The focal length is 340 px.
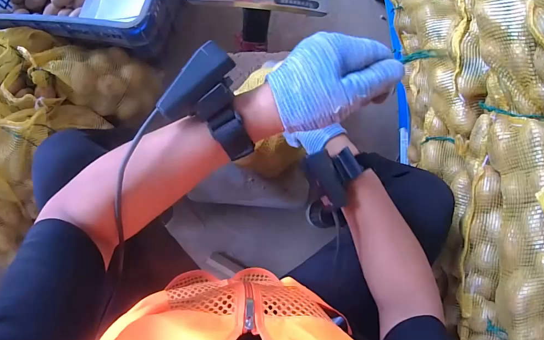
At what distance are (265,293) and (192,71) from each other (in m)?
0.220

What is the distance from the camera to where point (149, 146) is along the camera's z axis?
10.63 inches

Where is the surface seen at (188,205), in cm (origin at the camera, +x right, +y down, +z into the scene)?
(-21.2, 9.1, 83.9)

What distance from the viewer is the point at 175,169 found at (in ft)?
0.905

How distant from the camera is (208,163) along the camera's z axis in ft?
0.926

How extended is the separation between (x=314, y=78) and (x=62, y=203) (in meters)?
0.241

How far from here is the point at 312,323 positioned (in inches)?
11.44

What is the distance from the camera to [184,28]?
0.868 meters

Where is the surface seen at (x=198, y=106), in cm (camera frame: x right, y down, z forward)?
(-5.6, -5.0, 25.6)

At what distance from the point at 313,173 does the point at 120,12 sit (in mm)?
625

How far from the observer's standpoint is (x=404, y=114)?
2.758 ft

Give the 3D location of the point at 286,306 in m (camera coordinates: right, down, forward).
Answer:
(0.019, 0.130, 0.311)

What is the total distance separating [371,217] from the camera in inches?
15.28

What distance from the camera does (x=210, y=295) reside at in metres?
0.318

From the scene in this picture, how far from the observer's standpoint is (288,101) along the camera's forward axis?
0.259m
